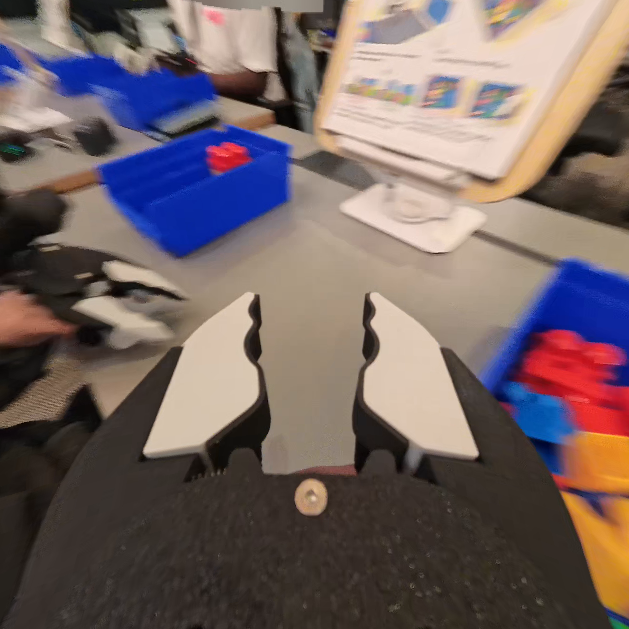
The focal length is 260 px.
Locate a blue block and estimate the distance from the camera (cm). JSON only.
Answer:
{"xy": [534, 411], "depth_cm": 20.7}

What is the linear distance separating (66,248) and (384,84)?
456 mm

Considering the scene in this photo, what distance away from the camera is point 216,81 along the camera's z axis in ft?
3.555

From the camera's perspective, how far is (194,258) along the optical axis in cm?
45.4

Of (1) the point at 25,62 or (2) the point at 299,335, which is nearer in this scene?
(2) the point at 299,335

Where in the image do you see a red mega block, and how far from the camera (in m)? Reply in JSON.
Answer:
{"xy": [226, 158], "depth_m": 0.545}

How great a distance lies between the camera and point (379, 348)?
91 mm

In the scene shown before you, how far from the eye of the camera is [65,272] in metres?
0.276

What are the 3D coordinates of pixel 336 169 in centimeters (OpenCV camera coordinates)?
(5.5, -36.2, 65.8)

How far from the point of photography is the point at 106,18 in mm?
2562

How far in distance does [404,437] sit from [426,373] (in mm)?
24

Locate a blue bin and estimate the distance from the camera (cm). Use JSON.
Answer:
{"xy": [204, 190], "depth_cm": 41.4}

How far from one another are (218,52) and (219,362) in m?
1.532

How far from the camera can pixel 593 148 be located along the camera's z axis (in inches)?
45.31

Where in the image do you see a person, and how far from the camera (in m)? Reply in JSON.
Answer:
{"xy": [238, 44], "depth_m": 1.074}

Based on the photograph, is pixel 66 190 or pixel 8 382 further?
pixel 66 190

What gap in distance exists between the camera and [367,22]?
372 millimetres

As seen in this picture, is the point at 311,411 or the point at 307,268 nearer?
the point at 311,411

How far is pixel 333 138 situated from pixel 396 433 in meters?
0.492

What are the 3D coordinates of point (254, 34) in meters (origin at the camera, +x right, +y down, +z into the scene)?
(-0.242, -1.134, 1.069)

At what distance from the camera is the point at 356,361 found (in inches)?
12.46
